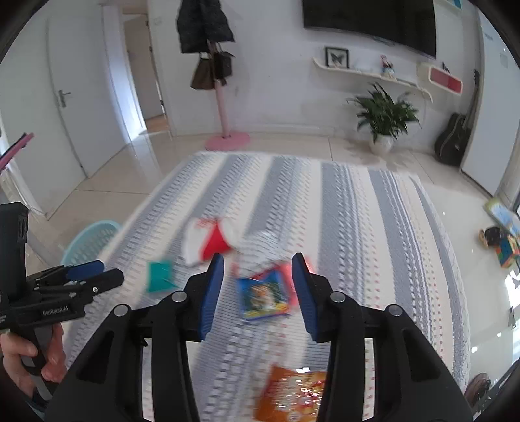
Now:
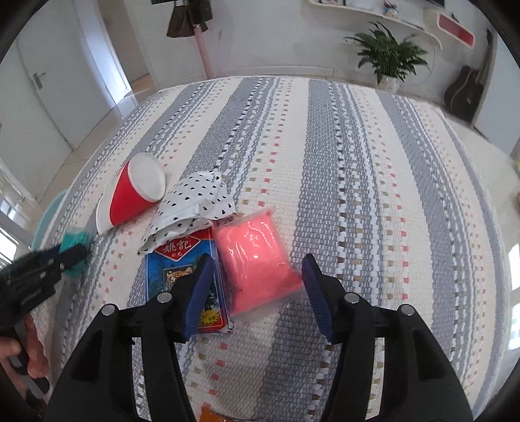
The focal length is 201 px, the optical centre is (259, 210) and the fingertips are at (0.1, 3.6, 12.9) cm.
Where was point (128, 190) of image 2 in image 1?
[218, 239]
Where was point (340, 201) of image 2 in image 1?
[340, 265]
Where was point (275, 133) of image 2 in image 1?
[302, 209]
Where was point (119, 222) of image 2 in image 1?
[206, 258]
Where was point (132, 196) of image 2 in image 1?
[221, 243]
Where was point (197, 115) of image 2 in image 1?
[245, 187]
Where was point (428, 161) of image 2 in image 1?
[401, 232]
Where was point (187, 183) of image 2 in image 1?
[258, 238]
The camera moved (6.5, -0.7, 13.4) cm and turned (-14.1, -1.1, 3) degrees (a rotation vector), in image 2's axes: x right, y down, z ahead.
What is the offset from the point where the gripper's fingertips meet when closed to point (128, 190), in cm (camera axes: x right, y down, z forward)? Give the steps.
Same point in image 1: (218, 239)
Lens distortion: too large to triangulate
Depth by eye ≈ 15.3 cm
Right of the camera ≈ -11.9 cm
Down from the camera ≈ -1.8 cm
Offset = (right, down, depth) - fingertips = (-11.9, -1.8, 15.3) - (0.1, 3.6, 12.9) = (-12.0, -5.4, 2.4) cm
Between the fingers? no
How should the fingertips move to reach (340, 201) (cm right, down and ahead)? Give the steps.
Same point in image 1: (340, 265)
Lens distortion: small
Without the rotation = (340, 265) rotated by (14.1, 1.1, -3) degrees = (343, 210)
Shift in y = 210 - 201 = 9 px, too small to triangulate
Depth by eye ≈ 16.4 cm
Right of the camera ≈ 7.0 cm
Down from the camera ≈ -0.8 cm
Offset = (right, down, depth) - fingertips = (7.0, -0.8, 16.4) - (0.1, 3.6, 12.9) = (6.9, -4.4, 3.5) cm
Between the fingers? no
